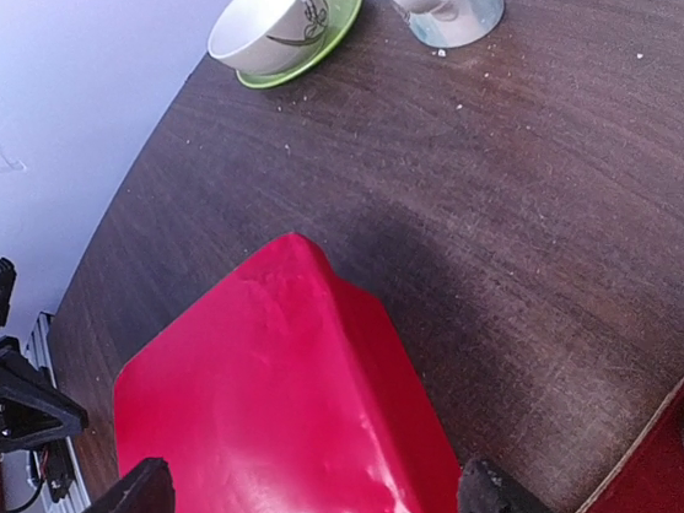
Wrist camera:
Query: In which direction and by how much should the end effector translate sideways to align with the mug located at (454, 22) (mm)? Use signs: + is right.
Result: 95
Query: does the cup located at (272, 27) fall within 100 mm of gripper tips
Result: No
Query: left or right for the shallow red tray located at (280, 399)
Result: left
Query: What's the forward offset of the mug located at (454, 22) from the fingertips along the tool axis (mm)?
Result: 213
